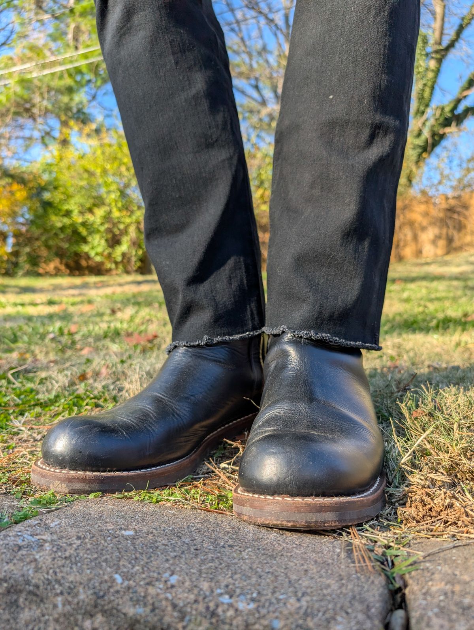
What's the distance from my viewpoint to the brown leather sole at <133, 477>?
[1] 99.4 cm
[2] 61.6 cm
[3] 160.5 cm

2

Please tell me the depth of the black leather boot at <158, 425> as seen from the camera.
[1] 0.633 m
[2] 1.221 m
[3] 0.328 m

1

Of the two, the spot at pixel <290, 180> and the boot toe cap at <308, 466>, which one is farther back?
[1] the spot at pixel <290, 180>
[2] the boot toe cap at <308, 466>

1

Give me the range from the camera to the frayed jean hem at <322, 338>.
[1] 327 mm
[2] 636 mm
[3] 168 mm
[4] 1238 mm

2

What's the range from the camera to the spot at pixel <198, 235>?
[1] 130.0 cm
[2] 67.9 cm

2

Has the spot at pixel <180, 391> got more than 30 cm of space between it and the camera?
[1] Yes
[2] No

1

